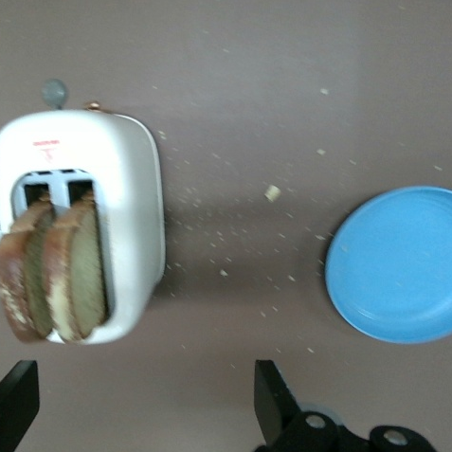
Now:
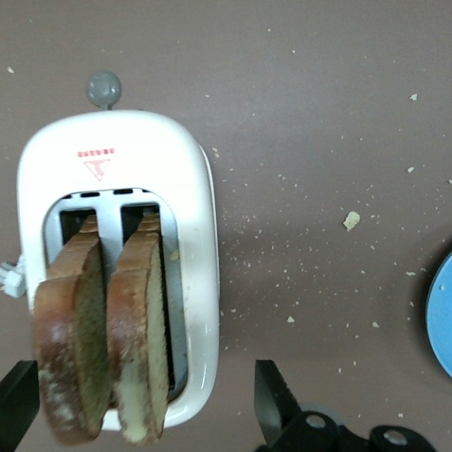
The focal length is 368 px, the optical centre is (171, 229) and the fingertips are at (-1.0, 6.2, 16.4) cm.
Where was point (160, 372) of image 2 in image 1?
[93, 299]
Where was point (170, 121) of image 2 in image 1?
[101, 119]
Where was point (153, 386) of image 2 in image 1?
[78, 303]
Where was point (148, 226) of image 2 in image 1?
[87, 196]
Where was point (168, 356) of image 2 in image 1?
[103, 292]
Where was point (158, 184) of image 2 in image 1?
[91, 166]
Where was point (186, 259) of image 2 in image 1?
[113, 221]
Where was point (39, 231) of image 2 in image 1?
[8, 199]
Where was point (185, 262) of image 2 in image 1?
[113, 224]
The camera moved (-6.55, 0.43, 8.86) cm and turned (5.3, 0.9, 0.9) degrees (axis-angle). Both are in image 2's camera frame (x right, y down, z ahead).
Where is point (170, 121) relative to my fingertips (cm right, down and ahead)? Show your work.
Match in image 1: (101, 119)
Lens distortion: small
Without the rotation = (101, 119) rotated by (-5.3, -0.9, -0.9) degrees = (95, 156)
Shift in x = 95 - 170 = -75 px
Pixels from centre = 95 - 171 = -76 px
Depth = (focal length * move right - pixels from centre * move ahead) / shift = (368 * (-6.55) - (-76) * 8.86) / (-75) = (-2410.4 - (-673.36)) / (-75) = -1737.04 / (-75) = 23.2 cm
Right of the camera = (x - centre x) * depth / focal length = (170 - 171) * 23.2 / 368 = -0.1 cm
Down from the camera = (y - centre y) * depth / focal length = (121 - 229) * 23.2 / 368 = -6.8 cm
From the fingertips = (right, down, depth) - fingertips = (-0.1, -6.8, 23.2) - (-1.0, 6.2, 16.4) = (0.9, -13.0, 6.8) cm
Between the fingers? no
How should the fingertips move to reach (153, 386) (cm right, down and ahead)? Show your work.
Match in image 1: (78, 303)
Lens distortion: small
Without the rotation = (78, 303) rotated by (-5.3, -0.9, -0.9) degrees = (71, 341)
Shift in x = 71 - 153 = -82 px
Pixels from centre = 71 - 171 = -100 px
Depth = (focal length * move right - pixels from centre * move ahead) / shift = (368 * (-6.55) - (-100) * 8.86) / (-82) = (-2410.4 - (-886)) / (-82) = -1524.4 / (-82) = 18.6 cm
Right of the camera = (x - centre x) * depth / focal length = (153 - 171) * 18.6 / 368 = -0.9 cm
Down from the camera = (y - centre y) * depth / focal length = (386 - 229) * 18.6 / 368 = 7.9 cm
From the fingertips = (right, down, depth) - fingertips = (-0.9, 7.9, 18.6) - (-1.0, 6.2, 16.4) = (0.1, 1.7, 2.2) cm
Between the fingers? no
